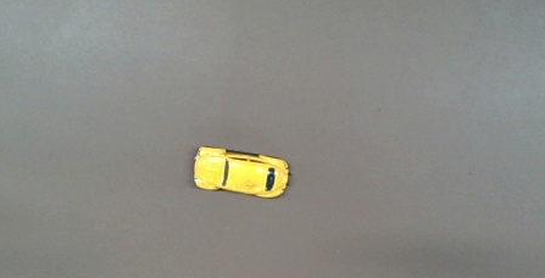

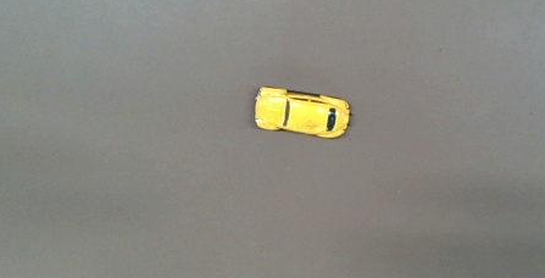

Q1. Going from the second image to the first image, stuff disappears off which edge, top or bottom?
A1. Bottom

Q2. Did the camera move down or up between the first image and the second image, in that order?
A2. Down

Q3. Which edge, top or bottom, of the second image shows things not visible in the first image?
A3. Bottom

